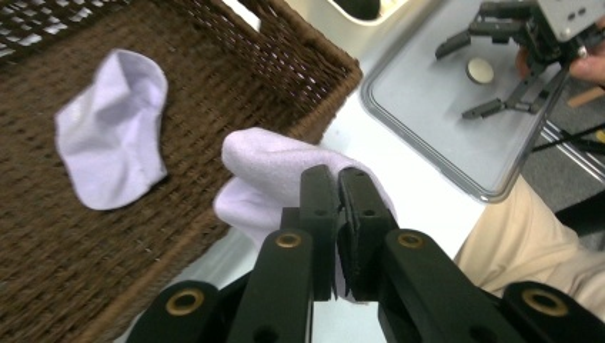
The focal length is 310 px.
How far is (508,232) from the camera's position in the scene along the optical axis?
16.26 inches

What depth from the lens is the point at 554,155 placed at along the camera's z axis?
121.5cm

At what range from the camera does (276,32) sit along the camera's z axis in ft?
0.769

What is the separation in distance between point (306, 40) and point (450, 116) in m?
0.225

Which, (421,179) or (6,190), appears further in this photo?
(421,179)

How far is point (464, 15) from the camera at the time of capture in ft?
1.348

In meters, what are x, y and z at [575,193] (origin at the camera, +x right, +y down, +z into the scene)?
(1.052, 0.085, 1.185)

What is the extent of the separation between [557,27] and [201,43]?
33.7 centimetres

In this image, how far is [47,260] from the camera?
24.5 centimetres

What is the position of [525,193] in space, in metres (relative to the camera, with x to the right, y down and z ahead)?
(0.310, 0.031, 0.428)

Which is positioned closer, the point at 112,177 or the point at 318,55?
the point at 318,55

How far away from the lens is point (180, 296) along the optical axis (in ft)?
0.194

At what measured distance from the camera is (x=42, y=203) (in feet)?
0.836

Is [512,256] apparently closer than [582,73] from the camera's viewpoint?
No

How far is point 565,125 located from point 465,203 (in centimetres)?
134.1

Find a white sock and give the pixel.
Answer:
[286,175]

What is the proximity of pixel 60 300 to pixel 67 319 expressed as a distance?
1.5 centimetres

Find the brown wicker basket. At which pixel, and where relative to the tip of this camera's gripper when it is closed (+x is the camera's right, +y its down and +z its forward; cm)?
(216, 86), offset (-9.7, -9.4, 19.9)

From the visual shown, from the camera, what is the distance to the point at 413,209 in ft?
1.050
